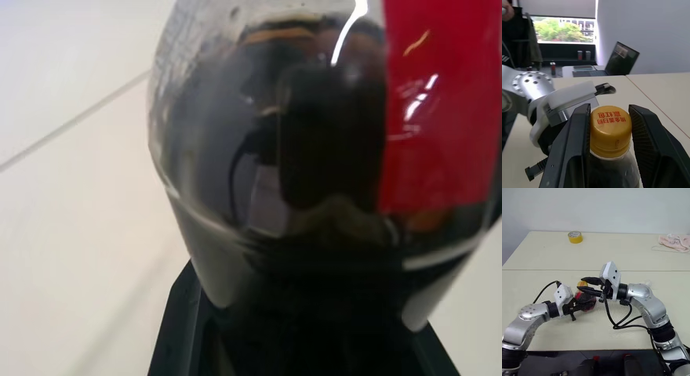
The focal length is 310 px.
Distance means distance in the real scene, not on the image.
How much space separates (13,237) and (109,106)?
0.455 ft

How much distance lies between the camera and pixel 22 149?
0.244 metres

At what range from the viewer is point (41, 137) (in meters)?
0.252

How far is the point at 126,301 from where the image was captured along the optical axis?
6.17 inches

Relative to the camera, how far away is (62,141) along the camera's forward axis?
9.76 inches

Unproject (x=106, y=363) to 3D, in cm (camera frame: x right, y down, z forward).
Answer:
(-6.4, 7.8, 13.8)

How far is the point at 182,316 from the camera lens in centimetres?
7.0

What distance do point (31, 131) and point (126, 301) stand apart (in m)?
0.190

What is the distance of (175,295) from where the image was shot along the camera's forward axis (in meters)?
0.093

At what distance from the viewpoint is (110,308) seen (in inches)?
6.10

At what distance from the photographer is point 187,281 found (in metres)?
0.083

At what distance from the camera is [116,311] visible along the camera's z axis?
15.4 centimetres

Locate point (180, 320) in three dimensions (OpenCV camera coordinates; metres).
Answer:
(-0.016, 0.030, 0.071)

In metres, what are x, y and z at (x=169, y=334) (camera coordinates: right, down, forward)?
(-0.019, 0.033, 0.071)
